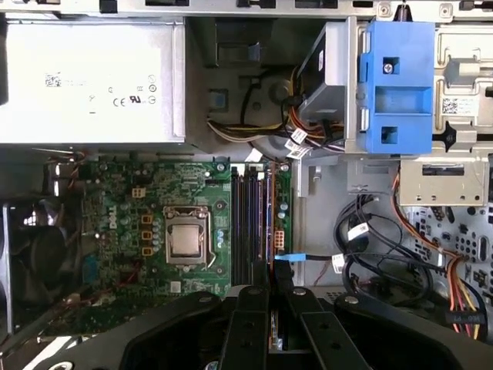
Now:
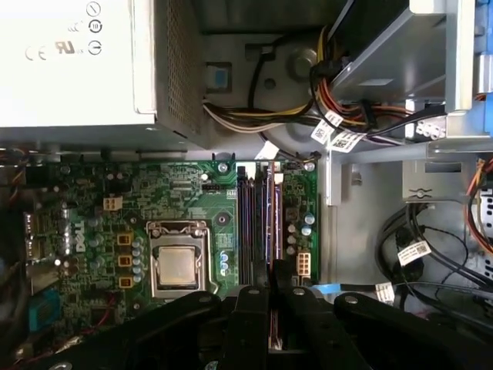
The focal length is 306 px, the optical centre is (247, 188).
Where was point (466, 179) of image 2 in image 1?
[392, 179]
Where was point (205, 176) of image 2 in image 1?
[207, 174]
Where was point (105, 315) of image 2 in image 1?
[131, 276]
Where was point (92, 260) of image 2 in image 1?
[122, 234]
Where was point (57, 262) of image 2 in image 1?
[97, 235]
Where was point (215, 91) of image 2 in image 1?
[215, 110]
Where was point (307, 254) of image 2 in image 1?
[282, 232]
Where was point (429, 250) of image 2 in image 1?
[367, 229]
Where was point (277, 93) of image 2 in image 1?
[262, 113]
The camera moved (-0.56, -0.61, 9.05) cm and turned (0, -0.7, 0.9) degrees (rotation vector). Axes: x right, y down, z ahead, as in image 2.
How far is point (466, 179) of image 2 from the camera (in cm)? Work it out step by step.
Same point in image 1: (392, 179)
Lens distortion: small
Corrected for the turn = (392, 179) rotated by (0, 0.7, -0.9) degrees = (396, 177)
Parallax in x = 396 − 466 = -70 px
Pixels from centre = 396 − 247 = 149 px
Depth = (focal length × move right − pixels from centre × move ahead) ÷ parallax = (306 × (-0.56) − 149 × 9.05) ÷ (-70) = (-171.36 − 1348.45) ÷ (-70) = -1519.81 ÷ (-70) = 21.7 cm
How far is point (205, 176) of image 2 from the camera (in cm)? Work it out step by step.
Same point in image 1: (207, 174)
Lens distortion: small
Corrected for the turn = (207, 174) rotated by (0, 0.7, -0.9) degrees = (211, 175)
Parallax in x = 211 − 205 = 6 px, too small to triangulate
Estimated depth ≈ 25.0 cm
